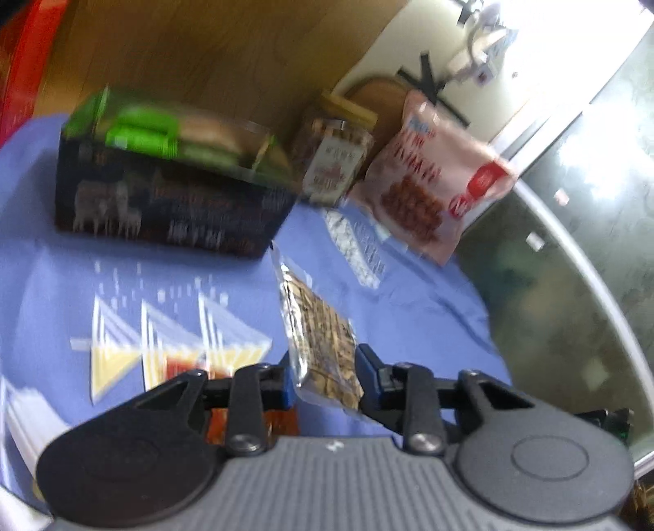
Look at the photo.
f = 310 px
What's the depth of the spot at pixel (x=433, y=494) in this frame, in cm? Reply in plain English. Seen from the camera, the spot at pixel (x=433, y=494) lies at a depth of 4.4 cm.
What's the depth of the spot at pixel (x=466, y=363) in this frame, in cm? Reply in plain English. Seen from the camera, the spot at pixel (x=466, y=363) lies at a depth of 39.4 cm.
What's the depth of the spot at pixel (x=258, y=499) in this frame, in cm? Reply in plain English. Seen from the camera, the spot at pixel (x=258, y=499) lies at a depth of 4.3 cm.
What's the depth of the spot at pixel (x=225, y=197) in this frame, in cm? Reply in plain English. Seen from the camera, the spot at pixel (x=225, y=197) lies at a depth of 21.4 cm.
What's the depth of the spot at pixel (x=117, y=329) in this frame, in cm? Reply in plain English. Seen from the camera, the spot at pixel (x=117, y=329) lies at a depth of 15.7 cm.
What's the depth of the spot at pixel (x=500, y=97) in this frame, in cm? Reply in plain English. Seen from the camera, the spot at pixel (x=500, y=97) lies at a depth of 49.4 cm.
